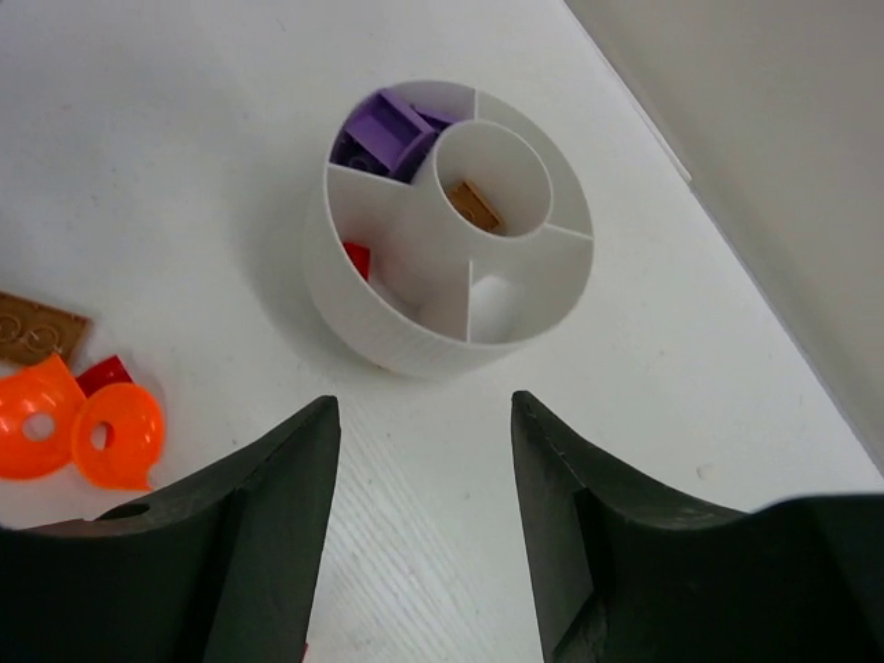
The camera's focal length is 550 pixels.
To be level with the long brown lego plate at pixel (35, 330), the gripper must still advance 8.5 cm.
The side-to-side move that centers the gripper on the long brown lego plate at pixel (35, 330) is 18.7 cm to the left.
